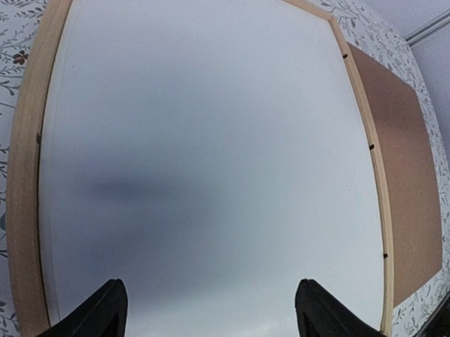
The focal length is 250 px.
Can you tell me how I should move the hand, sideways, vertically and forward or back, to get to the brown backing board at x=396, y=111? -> 12.5 inches right; 0.9 inches up; 11.6 inches forward
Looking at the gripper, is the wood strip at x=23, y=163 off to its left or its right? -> Left
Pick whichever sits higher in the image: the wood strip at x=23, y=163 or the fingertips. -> The wood strip at x=23, y=163
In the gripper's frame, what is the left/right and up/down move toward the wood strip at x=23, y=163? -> 4.1 inches left; 1.6 inches up
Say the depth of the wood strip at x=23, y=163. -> 4.5 inches
